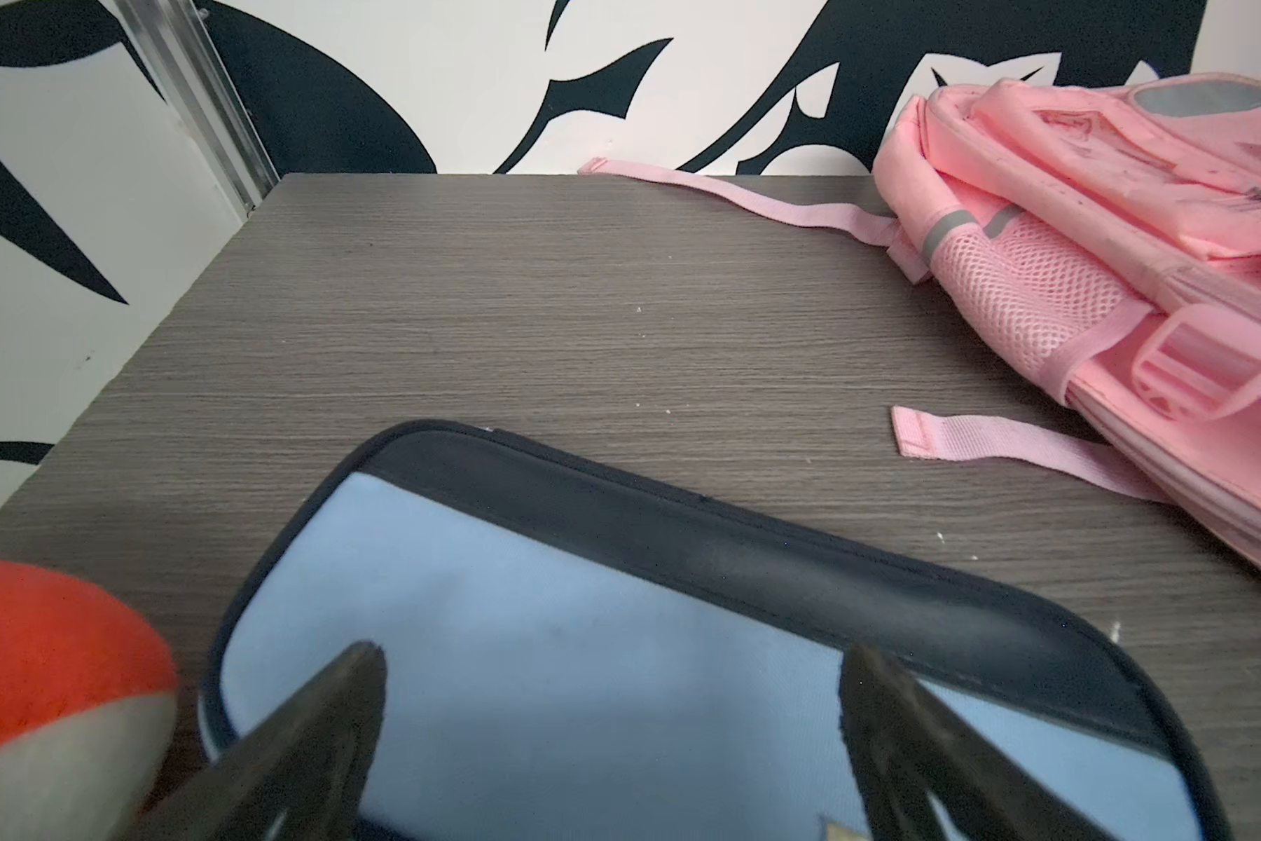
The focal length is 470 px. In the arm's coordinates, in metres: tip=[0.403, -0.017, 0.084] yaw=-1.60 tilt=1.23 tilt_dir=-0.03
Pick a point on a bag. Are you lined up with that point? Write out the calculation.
Bag: pixel (1076, 202)
Spot straight below the gripper: (601, 747)
Offset right in the picture ≈ 0.225 m
Offset up in the picture ≈ 0.185 m
Picture right, in the arm's axes = (cos(yaw), sin(yaw)) = (cos(-1.60), sin(-1.60)) = (-0.029, -1.000)
Picture up, in the arm's axes = (-sin(yaw), cos(yaw)) = (1.000, -0.029)
Move = offset right * picture right + offset up * picture up = 0.225 * (-0.029, -1.000) + 0.185 * (1.000, -0.029) = (0.178, -0.230) m
New position = tip + move = (0.403, -0.017) + (0.178, -0.230) = (0.581, -0.247) m
Distance to move = sqrt(0.178^2 + (-0.230)^2) = 0.291 m
Lined up (within 0.02 m)? 0.291 >= 0.02, so no
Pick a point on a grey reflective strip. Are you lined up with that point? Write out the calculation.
Grey reflective strip: pixel (960, 217)
Spot straight below the gripper: (601, 747)
Offset right in the picture ≈ 0.182 m
Offset up in the picture ≈ 0.196 m
Picture right, in the arm's axes = (cos(yaw), sin(yaw)) = (cos(-1.60), sin(-1.60)) = (-0.029, -1.000)
Picture up, in the arm's axes = (-sin(yaw), cos(yaw)) = (1.000, -0.029)
Move = offset right * picture right + offset up * picture up = 0.182 * (-0.029, -1.000) + 0.196 * (1.000, -0.029) = (0.191, -0.188) m
New position = tip + move = (0.403, -0.017) + (0.191, -0.188) = (0.594, -0.205) m
Distance to move = sqrt(0.191^2 + (-0.188)^2) = 0.268 m
Lined up (within 0.02 m)? 0.268 >= 0.02, so no
